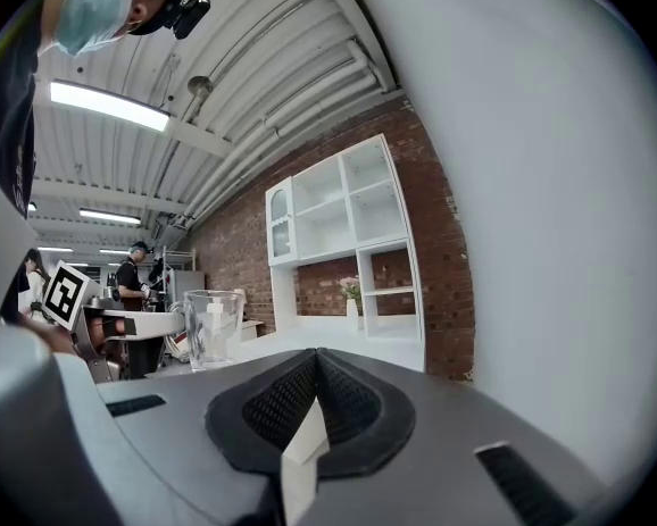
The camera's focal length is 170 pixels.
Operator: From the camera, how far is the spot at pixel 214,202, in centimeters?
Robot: 237.1 centimeters.
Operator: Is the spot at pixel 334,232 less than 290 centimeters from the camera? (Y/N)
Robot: Y.
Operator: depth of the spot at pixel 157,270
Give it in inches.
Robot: 99.3 inches.
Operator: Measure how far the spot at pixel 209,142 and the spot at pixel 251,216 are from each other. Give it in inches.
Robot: 42.8 inches.
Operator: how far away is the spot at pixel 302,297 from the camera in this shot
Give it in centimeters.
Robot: 153.9 centimeters.
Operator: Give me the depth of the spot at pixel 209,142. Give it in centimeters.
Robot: 154.6 centimeters.
